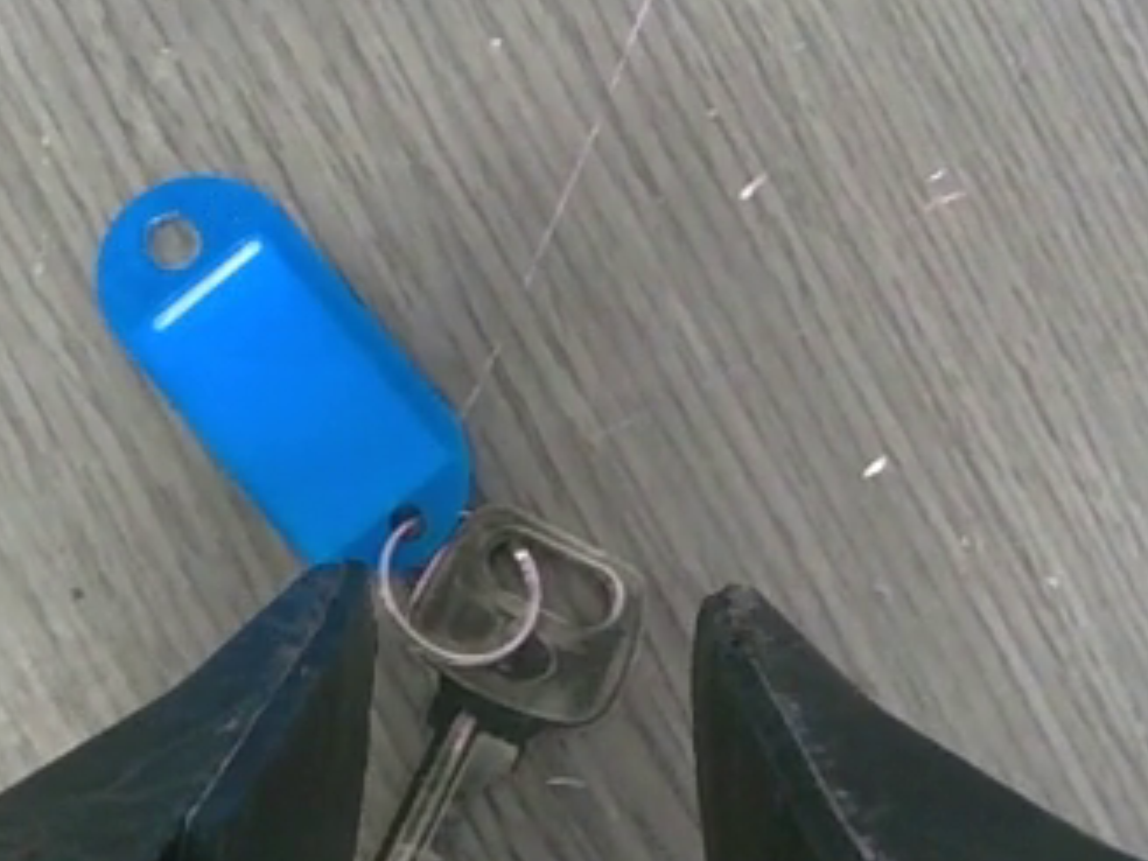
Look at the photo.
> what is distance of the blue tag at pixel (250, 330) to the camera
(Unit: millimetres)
160
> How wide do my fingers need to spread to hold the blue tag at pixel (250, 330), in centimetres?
2.2
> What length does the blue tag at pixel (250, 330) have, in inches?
1.9
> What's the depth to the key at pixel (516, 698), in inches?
6.5
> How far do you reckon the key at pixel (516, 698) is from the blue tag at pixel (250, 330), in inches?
1.9
